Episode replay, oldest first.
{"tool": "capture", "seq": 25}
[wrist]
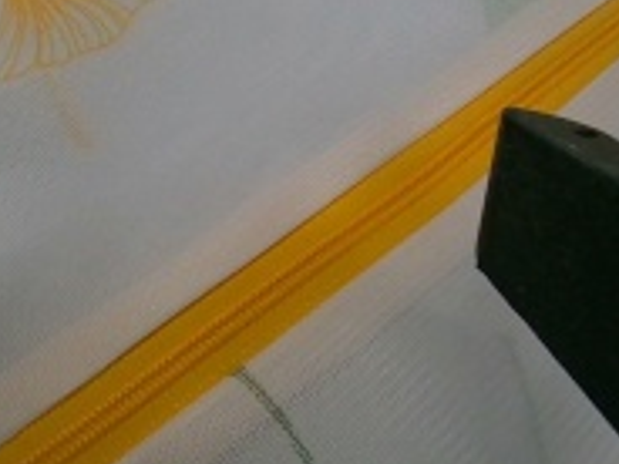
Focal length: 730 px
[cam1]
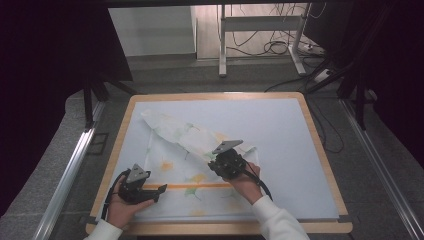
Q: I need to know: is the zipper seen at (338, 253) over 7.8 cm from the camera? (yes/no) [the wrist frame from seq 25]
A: Yes
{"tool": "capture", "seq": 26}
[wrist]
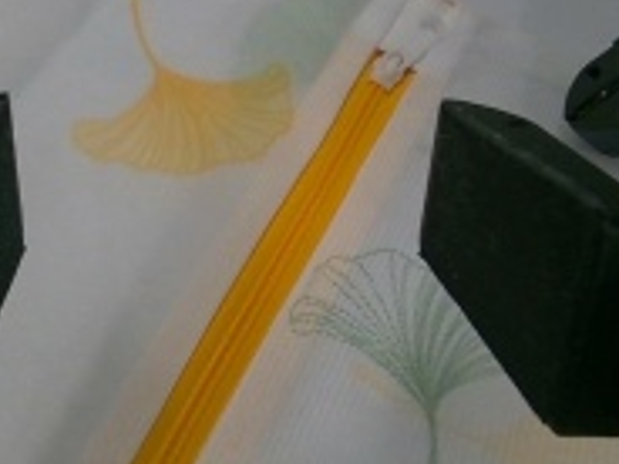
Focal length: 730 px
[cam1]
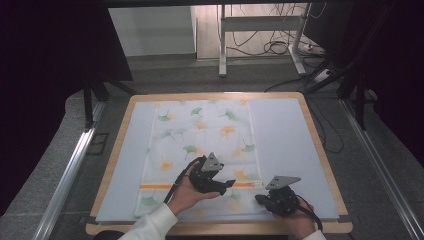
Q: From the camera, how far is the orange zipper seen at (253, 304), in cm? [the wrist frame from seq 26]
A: 15.6 cm
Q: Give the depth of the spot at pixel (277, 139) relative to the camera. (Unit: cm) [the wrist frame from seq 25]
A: 13.3 cm
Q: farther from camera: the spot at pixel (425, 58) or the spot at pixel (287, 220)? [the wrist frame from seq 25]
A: The spot at pixel (425, 58)
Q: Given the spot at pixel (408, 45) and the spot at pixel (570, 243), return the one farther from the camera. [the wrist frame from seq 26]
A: The spot at pixel (408, 45)
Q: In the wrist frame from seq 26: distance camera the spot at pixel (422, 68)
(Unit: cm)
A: 19.5 cm
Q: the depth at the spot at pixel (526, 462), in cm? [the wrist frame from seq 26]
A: 15.6 cm
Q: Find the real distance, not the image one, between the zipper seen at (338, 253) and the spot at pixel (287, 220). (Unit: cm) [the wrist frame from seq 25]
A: 1.0 cm
